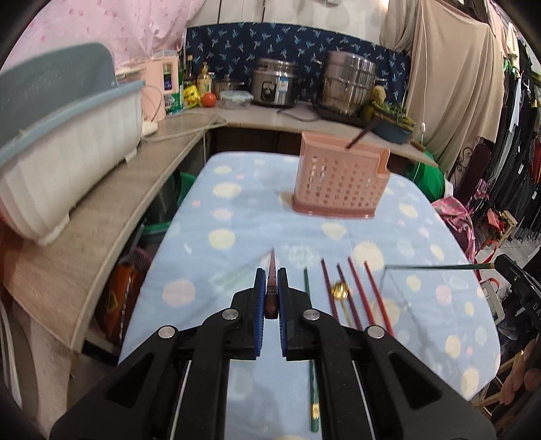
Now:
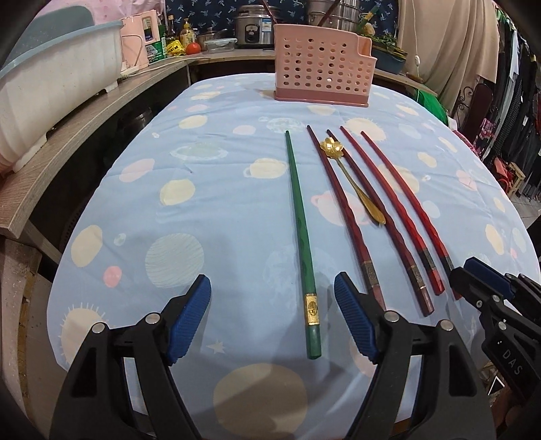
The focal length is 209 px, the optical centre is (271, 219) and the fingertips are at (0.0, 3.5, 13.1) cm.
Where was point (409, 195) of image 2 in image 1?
[388, 328]
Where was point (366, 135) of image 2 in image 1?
[367, 266]
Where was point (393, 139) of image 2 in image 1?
[389, 264]
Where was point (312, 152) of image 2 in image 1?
[324, 292]
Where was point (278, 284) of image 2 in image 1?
[297, 397]
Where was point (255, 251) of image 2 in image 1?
[284, 379]
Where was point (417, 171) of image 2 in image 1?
[401, 300]
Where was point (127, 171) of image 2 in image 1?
[169, 290]
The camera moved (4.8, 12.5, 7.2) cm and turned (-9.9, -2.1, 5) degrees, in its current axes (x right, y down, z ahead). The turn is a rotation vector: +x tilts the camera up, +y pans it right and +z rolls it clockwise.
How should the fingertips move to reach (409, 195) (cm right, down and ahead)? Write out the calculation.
In image 1: (388, 328)
Lens distortion: too large to triangulate
Estimated depth: about 17.8 cm
Right of the camera: about 14.1 cm
Down from the camera: about -2.5 cm
From the fingertips = (right, down, depth) - fingertips = (14.1, -2.5, 17.8) - (0.0, 3.5, 13.1) = (14.1, -6.0, 4.7) cm
Would closing now pinch that exact spot? no
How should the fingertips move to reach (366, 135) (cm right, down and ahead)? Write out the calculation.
In image 1: (367, 266)
Lens distortion: too large to triangulate
Estimated depth: about 25.0 cm
Right of the camera: about 13.2 cm
Down from the camera: about -11.6 cm
From the fingertips = (right, down, depth) - fingertips = (13.2, -11.6, 25.0) - (0.0, 3.5, 13.1) = (13.2, -15.1, 11.9) cm
Would closing now pinch that exact spot? no
